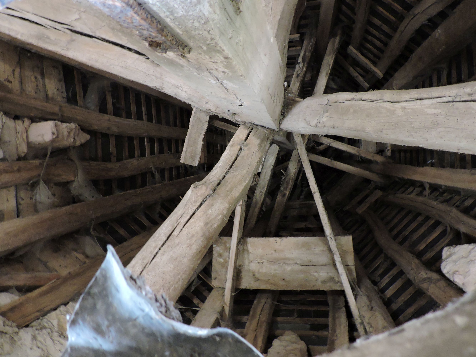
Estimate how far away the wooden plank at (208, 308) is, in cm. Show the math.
Opposite edges: (224, 288), (199, 327)
Actual span: about 36.4 cm
Span in the image = sqrt((224 - 199)^2 + (327 - 288)^2) = 46 px
Focal length: about 310 px
Distance = focal length * actual span / span in the image = 310 * 36.4 / 46 = 245.3 cm
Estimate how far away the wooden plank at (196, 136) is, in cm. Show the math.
Opposite edges: (201, 109), (188, 164)
Actual span: about 36.3 cm
Span in the image = sqrt((201 - 188)^2 + (164 - 109)^2) = 57 px
Distance = focal length * actual span / span in the image = 310 * 36.3 / 57 = 197.4 cm
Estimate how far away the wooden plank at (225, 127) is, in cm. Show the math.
Opposite edges: (210, 121), (236, 130)
Actual span: about 38.8 cm
Span in the image = sqrt((236 - 210)^2 + (130 - 121)^2) = 28 px
Distance = focal length * actual span / span in the image = 310 * 38.8 / 28 = 429.6 cm
